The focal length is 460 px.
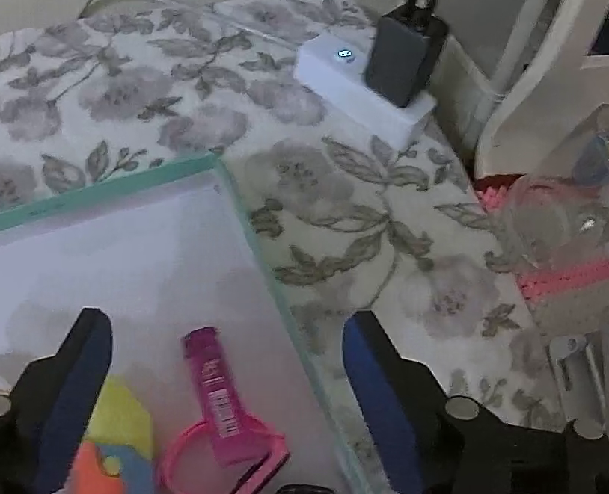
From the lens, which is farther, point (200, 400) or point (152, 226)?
point (152, 226)

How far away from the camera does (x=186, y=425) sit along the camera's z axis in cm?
22.2

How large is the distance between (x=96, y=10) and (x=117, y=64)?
12.0 cm

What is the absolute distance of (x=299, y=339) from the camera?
0.23 m

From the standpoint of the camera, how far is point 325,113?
0.35 metres

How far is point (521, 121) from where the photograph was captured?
12.24 inches

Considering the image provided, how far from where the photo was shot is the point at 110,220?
10.64 inches

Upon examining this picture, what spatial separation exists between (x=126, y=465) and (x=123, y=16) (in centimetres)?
39.1

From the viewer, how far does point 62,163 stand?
0.29 meters

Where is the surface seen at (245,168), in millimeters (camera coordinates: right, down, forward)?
(-40, -53, 310)

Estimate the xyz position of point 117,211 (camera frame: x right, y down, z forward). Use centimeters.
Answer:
(-11.8, -2.1, 27.3)

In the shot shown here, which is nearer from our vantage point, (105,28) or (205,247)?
(205,247)

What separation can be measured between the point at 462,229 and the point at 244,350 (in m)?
0.17

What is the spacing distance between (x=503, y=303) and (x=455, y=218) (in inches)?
2.76

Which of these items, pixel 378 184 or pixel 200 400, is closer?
pixel 200 400

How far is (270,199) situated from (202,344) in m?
0.11

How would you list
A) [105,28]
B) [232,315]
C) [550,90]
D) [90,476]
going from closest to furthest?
[90,476]
[232,315]
[550,90]
[105,28]

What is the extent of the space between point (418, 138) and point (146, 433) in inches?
11.12

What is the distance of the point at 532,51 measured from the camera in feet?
1.10

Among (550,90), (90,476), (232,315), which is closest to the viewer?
(90,476)

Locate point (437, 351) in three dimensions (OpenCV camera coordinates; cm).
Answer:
(8.1, 6.4, 26.6)

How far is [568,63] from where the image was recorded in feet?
0.85

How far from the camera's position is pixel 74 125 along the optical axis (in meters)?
0.31
